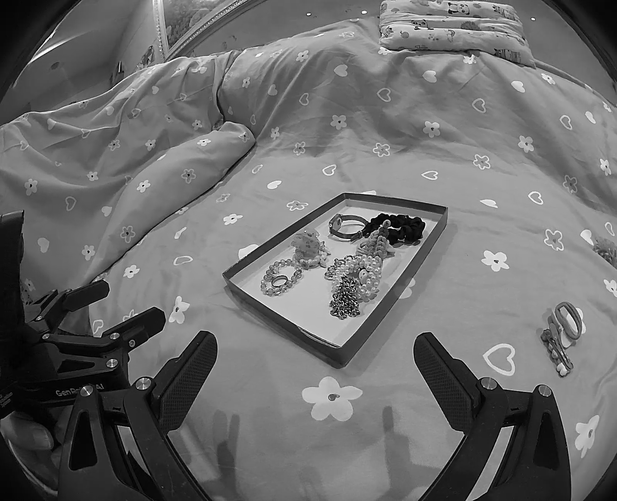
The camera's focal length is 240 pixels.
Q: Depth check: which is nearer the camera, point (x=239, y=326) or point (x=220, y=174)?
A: point (x=239, y=326)
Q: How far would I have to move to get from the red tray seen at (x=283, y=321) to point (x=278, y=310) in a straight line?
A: 51mm
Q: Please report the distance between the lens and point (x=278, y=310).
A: 273mm
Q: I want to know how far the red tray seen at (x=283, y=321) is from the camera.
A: 223mm
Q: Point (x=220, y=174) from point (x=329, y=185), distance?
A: 394mm
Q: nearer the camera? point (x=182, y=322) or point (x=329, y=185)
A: point (x=182, y=322)
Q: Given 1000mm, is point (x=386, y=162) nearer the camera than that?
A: yes
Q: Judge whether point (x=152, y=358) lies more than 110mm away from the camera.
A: yes
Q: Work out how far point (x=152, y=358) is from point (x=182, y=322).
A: 67mm
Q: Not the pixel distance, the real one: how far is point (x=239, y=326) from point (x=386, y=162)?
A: 465mm
